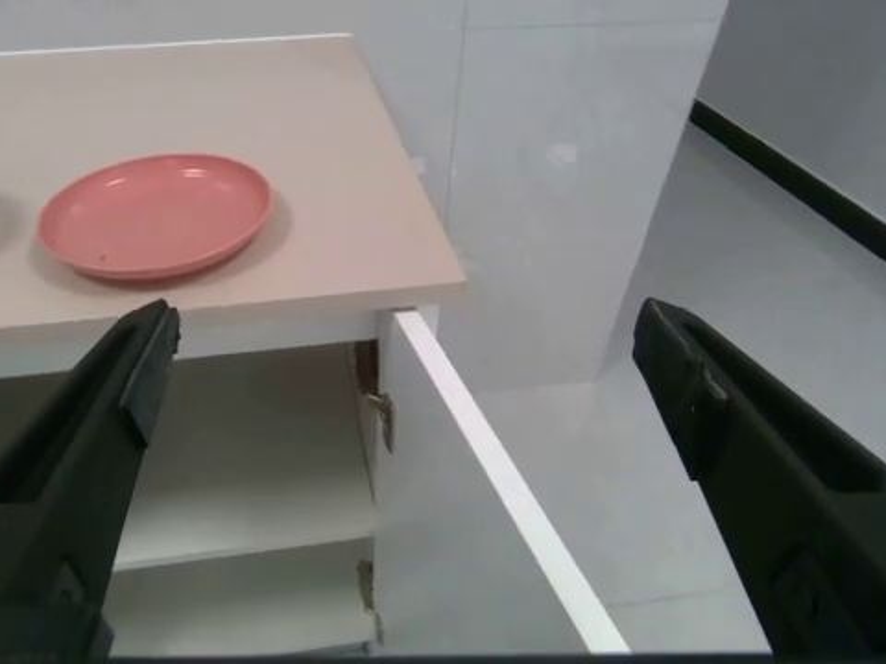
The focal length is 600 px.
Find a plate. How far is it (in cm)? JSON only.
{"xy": [157, 211], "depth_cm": 48.2}
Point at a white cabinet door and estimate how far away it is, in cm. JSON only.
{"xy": [490, 498], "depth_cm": 32.9}
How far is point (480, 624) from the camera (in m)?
0.385
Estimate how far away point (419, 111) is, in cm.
95.8
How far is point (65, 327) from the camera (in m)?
0.388
